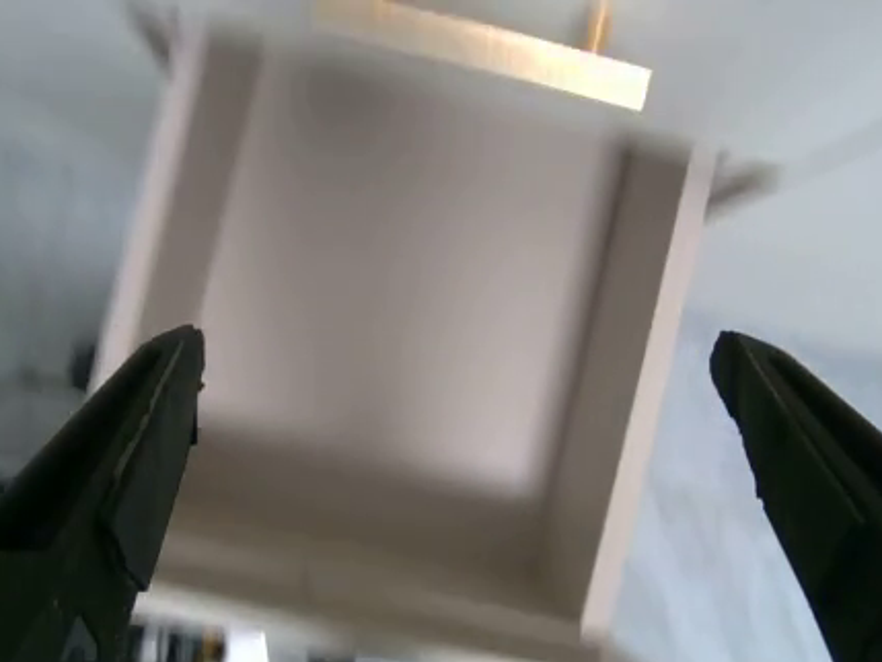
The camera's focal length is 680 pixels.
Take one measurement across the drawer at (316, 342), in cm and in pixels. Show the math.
True span ~ 36.4 cm
Edge pixels: (114, 298), (657, 416)
Span in the image = sqrt((657 - 114)**2 + (416 - 298)**2) = 556 px
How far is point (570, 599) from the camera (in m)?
0.482
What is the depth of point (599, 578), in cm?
45.4
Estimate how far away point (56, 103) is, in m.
0.572
